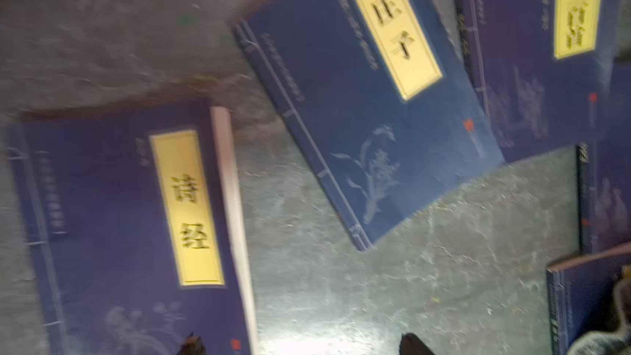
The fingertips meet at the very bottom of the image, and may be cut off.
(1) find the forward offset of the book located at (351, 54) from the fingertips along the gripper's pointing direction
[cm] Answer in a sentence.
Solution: The forward distance from the fingertips along the approach axis to the book located at (351, 54) is 15.3 cm.
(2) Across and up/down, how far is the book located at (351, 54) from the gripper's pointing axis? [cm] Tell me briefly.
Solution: Go 3.7 cm right and 10.0 cm up.
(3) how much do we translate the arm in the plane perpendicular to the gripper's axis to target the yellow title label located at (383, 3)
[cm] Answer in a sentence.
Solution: Lining the jaws up with the yellow title label located at (383, 3) requires a translation of 5.9 cm right and 13.0 cm up.
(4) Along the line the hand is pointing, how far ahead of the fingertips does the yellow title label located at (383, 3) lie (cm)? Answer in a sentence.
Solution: Along where the gripper points, the separation between its tips and the yellow title label located at (383, 3) is 16.2 cm.
